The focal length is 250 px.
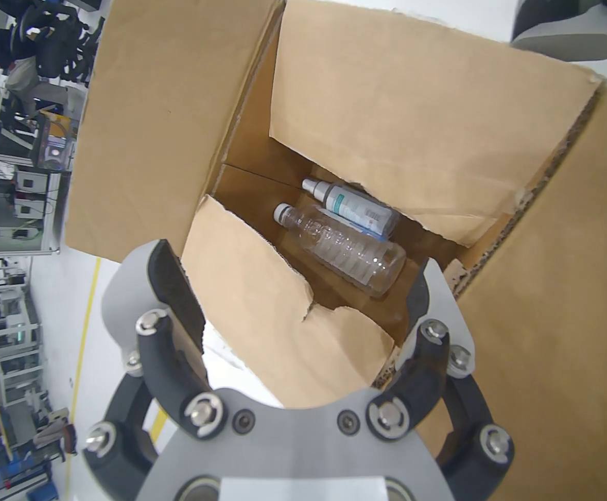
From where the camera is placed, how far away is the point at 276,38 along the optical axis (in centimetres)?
21.8

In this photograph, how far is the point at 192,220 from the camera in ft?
0.882

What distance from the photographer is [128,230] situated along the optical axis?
0.257 meters

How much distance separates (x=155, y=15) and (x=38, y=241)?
11.513 ft

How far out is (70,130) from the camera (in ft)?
6.364

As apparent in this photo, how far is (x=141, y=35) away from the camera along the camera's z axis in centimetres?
19.4

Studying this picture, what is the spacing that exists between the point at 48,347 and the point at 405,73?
471.0 centimetres

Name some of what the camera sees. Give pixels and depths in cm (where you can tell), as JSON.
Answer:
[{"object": "spray bottle", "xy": [353, 209], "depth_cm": 30.0}, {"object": "clear bottle", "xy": [349, 253]}, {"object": "box", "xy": [390, 102], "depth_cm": 18.0}]

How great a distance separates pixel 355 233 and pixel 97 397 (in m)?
3.238

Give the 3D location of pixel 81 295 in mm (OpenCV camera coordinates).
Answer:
(-2225, 451, 2317)

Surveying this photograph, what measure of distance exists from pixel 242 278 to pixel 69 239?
19.8 cm

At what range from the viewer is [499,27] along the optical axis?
246 mm

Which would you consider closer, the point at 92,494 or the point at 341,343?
the point at 341,343

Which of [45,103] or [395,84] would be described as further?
[45,103]

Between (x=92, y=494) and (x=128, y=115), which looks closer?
(x=128, y=115)

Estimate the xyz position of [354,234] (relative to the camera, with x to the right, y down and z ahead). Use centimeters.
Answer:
(6.1, -1.9, 29.5)

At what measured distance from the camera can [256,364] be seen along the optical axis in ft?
0.734

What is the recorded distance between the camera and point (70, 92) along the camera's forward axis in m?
2.304
